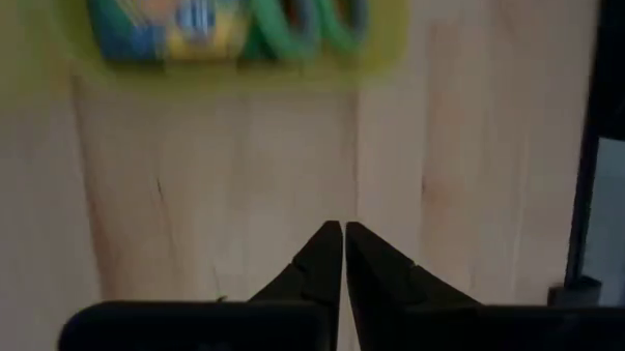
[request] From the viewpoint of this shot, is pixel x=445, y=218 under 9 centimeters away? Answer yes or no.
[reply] no
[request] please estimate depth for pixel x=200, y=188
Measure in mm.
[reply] about 174 millimeters
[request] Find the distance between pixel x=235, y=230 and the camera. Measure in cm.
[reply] about 18.6 centimeters
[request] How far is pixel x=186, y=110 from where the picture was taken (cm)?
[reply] about 16.4 centimeters
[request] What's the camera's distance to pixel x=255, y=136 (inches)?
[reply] about 7.0 inches
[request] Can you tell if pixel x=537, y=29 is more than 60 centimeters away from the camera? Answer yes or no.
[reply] no
